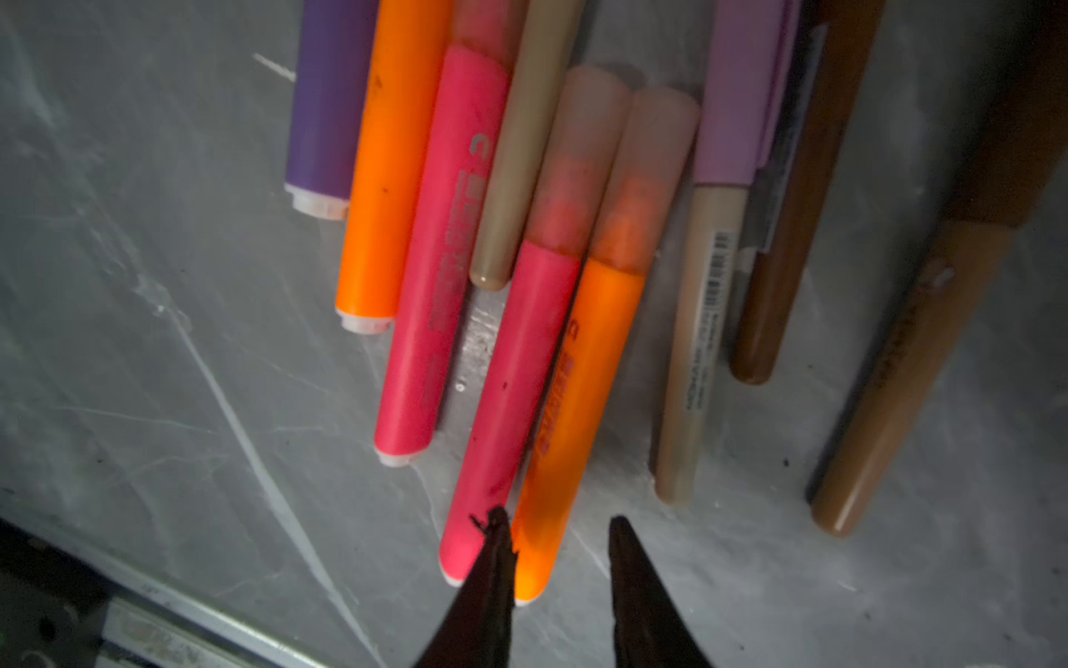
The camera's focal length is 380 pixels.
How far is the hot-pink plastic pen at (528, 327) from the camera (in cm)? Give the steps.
Physical size ≈ 1.4 cm
Opposite edges: (502, 320), (558, 336)
Size in the image = √((558 − 502)² + (336 − 320)²) = 58 px
Depth = focal length × physical size ÷ size in the image = 380 × 1.4 ÷ 58 = 9.2 cm
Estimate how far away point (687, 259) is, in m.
0.089
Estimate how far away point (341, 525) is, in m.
0.126
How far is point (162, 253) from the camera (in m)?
0.108
